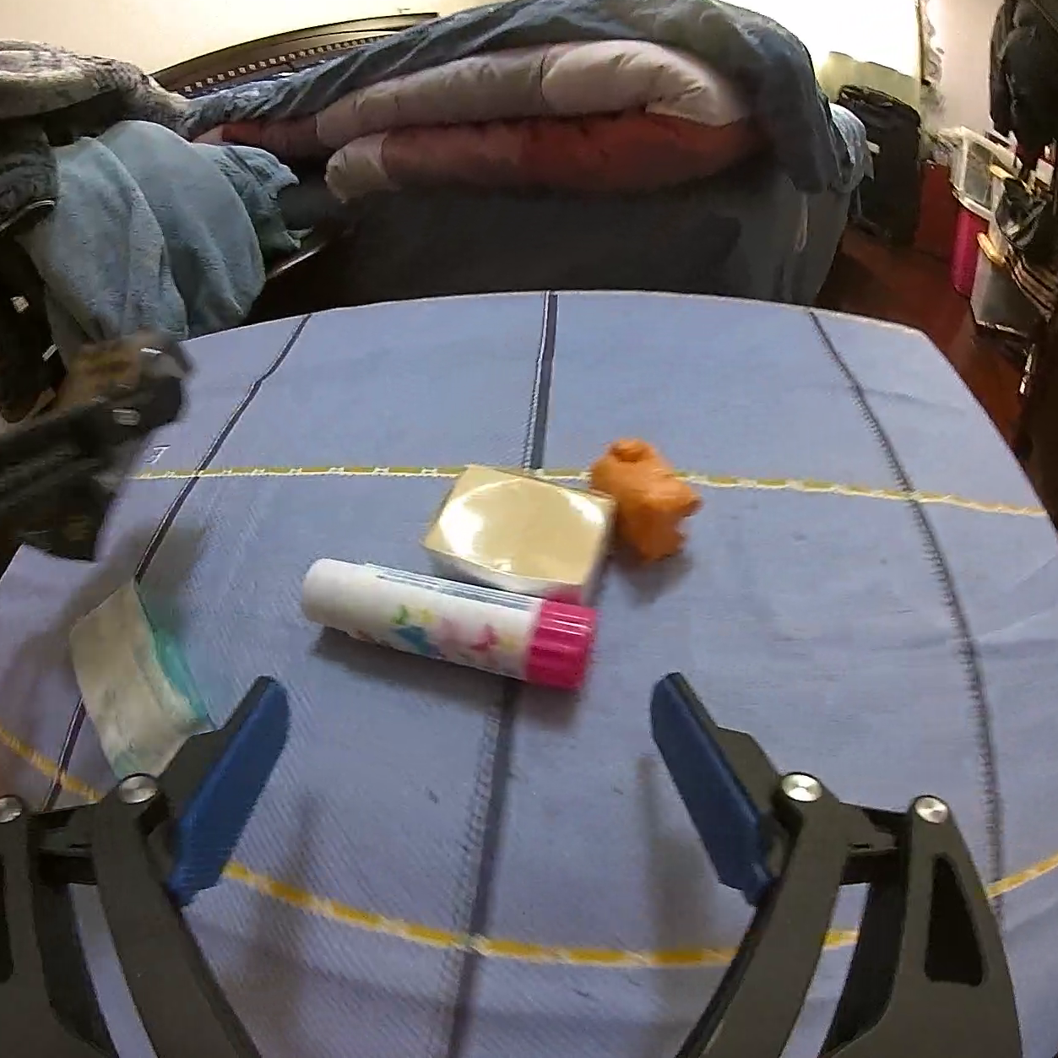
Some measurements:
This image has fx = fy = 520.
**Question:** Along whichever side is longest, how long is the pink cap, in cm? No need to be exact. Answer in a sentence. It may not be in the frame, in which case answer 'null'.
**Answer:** Along its longest axis, the pink cap measures 2cm.

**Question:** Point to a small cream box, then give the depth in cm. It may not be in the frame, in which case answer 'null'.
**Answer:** <520, 534>, 15cm

